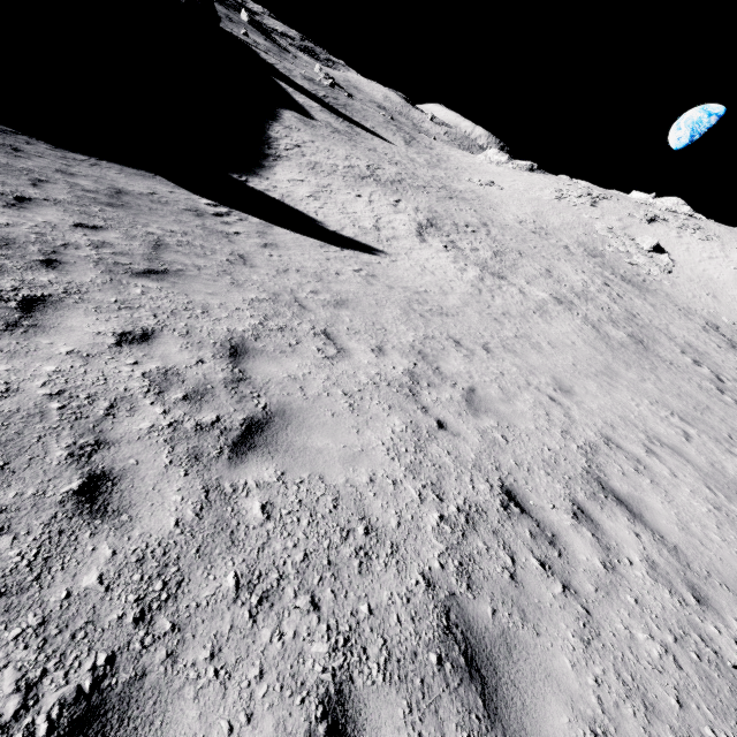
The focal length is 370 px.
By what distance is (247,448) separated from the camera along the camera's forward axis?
11.0 feet

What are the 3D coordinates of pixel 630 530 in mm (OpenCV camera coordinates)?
(3380, 2087, 4754)

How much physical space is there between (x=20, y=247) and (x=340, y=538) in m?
5.77

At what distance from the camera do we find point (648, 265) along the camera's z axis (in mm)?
36781

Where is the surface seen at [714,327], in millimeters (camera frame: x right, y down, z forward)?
(26250, -3101, 27953)

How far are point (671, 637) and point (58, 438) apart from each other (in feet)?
17.9

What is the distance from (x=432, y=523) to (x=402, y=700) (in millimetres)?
1497

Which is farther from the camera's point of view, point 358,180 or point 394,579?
point 358,180

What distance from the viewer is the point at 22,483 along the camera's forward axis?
2.25m

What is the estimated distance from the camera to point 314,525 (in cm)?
289

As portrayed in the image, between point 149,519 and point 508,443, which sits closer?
point 149,519

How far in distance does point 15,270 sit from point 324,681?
549cm

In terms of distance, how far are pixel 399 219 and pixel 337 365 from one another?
20405mm

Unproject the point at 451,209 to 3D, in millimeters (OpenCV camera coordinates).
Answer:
(6967, -13309, 30750)

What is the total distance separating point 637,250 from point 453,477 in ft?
149

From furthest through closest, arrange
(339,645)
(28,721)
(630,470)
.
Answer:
(630,470)
(339,645)
(28,721)

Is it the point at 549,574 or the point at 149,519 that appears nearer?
the point at 149,519

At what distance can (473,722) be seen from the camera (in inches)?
83.9

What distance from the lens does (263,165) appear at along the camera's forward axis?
22750 millimetres

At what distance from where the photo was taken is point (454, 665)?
7.80ft

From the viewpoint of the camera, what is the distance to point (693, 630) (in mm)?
3600

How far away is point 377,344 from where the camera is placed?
24.7 ft

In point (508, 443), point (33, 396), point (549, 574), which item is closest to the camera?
point (33, 396)
